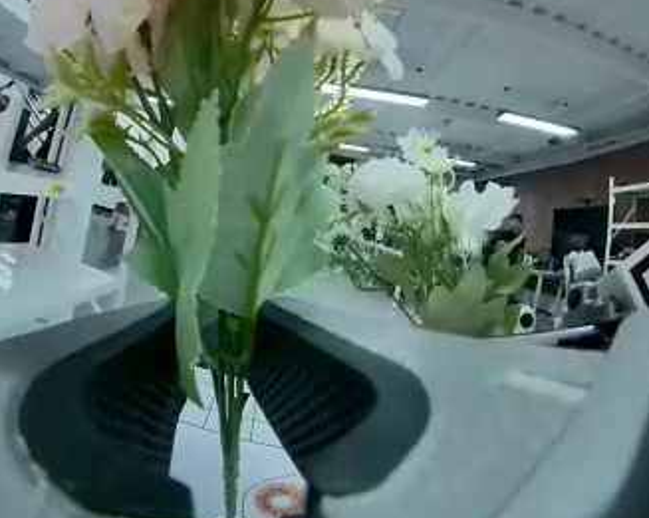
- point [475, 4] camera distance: 6 feet
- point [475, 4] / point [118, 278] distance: 10 feet
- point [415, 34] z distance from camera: 8 feet
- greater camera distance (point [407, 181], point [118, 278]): point [118, 278]
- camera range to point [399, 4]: 6 feet
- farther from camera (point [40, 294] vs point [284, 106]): point [40, 294]
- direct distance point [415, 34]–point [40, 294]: 11 feet
